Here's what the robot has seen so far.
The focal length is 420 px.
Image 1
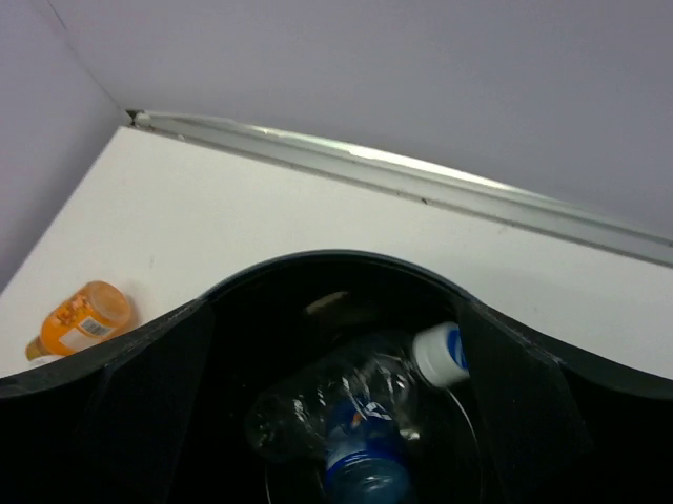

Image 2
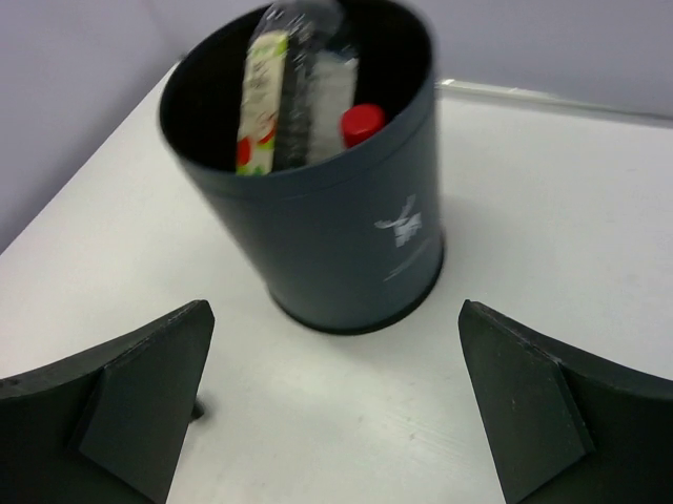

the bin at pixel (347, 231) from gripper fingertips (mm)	159
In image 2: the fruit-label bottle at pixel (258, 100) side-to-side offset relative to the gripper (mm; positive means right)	-61
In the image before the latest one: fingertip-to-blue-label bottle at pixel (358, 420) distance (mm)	169
